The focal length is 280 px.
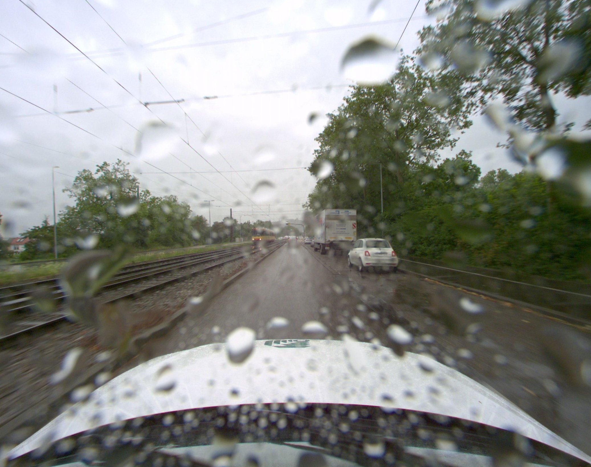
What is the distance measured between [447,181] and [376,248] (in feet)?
53.2

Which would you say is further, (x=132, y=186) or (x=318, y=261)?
(x=132, y=186)

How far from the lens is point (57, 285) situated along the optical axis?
30.5 ft

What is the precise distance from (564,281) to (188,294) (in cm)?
1065

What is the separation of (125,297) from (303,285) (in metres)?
4.82

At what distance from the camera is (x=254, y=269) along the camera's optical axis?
13084 millimetres

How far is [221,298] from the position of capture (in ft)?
22.5

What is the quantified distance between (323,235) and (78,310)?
18933 millimetres

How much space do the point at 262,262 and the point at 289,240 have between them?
3876 centimetres

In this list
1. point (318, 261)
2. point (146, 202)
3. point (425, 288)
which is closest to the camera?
point (425, 288)

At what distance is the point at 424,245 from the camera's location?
17400mm

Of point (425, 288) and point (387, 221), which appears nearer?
point (425, 288)

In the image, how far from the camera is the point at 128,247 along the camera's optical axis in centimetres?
4470

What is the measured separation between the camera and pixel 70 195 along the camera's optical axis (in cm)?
3651

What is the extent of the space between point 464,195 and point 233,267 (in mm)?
18566

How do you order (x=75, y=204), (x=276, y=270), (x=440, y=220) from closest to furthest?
(x=276, y=270) → (x=440, y=220) → (x=75, y=204)

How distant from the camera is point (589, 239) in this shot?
8.29 metres

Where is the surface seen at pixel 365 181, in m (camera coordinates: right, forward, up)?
(9.54, 38.52, 7.01)

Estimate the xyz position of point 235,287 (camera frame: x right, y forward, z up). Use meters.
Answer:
(-1.82, 8.28, -1.62)

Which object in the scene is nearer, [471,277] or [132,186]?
[471,277]

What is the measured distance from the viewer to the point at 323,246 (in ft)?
80.9

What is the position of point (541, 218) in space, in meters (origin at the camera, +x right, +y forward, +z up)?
(8.05, 9.49, 0.48)

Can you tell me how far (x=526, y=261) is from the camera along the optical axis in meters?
10.1
